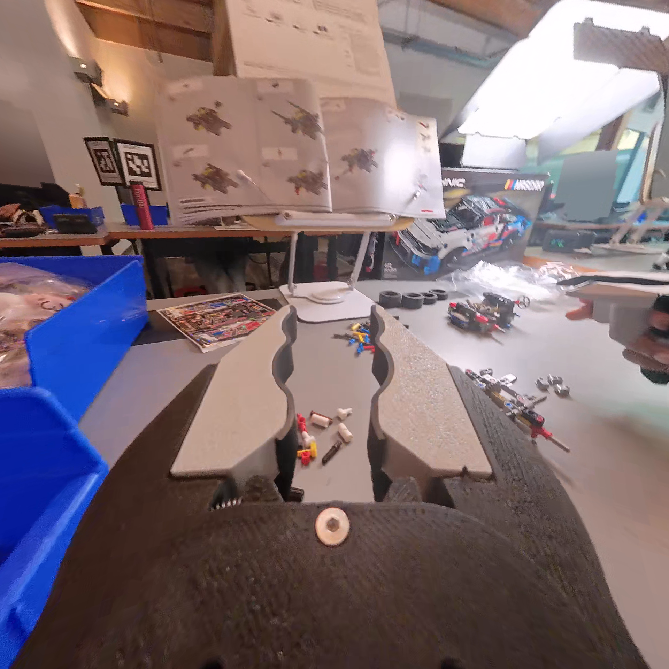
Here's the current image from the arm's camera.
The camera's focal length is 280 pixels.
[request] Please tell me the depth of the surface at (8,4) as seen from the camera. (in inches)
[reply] 102.4 in
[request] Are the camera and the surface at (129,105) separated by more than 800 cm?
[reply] No
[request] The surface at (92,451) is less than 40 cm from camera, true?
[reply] Yes
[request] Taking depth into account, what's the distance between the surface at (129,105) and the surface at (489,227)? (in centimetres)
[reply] 640.3 cm
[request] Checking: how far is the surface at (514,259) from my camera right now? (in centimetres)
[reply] 74.9 cm
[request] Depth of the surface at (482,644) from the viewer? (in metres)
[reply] 0.038 m
